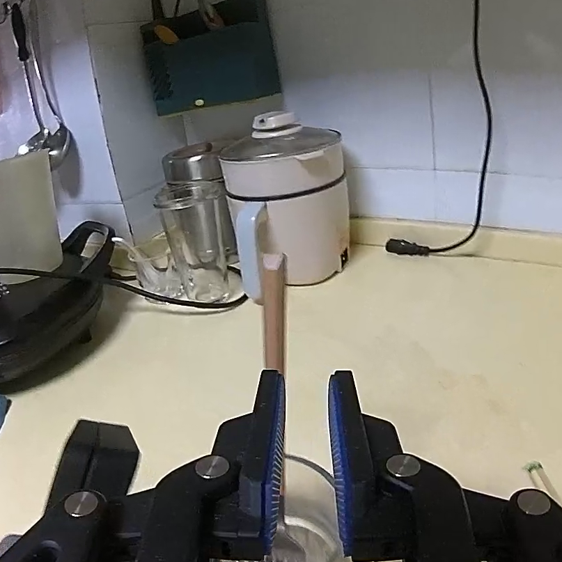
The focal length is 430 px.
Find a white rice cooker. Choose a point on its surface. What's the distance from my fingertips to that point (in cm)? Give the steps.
Where the fingertips would meet: pixel (304, 394), depth ≈ 12.9 cm
White rice cooker: pixel (286, 176), depth ≈ 49.9 cm
Forward = object depth - fingertip depth = 49.9 - 12.9 = 37.0 cm
Right of the fingertips ≈ -1.8 cm
Down from the fingertips ≈ -15.5 cm
Straight-line distance = √(forward² + right² + down²) = √(37.0² + (-1.8)² + (-15.5)²) = 40.2 cm
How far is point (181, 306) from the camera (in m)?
0.572
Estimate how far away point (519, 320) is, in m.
0.437
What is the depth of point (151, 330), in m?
0.525
